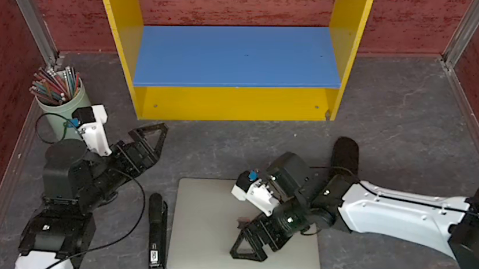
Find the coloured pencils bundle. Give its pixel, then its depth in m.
(56, 86), 0.985 m
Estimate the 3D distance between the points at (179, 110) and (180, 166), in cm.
15.5
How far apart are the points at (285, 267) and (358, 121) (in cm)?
43.5
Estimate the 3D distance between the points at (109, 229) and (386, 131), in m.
0.707
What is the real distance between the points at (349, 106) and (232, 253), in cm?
53.7
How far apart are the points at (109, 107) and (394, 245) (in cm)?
76.0
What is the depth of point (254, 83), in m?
0.980
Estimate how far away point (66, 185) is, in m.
0.565
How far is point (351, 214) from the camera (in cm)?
61.2
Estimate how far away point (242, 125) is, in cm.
107.5
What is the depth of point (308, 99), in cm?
112.4
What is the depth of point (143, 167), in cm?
68.0
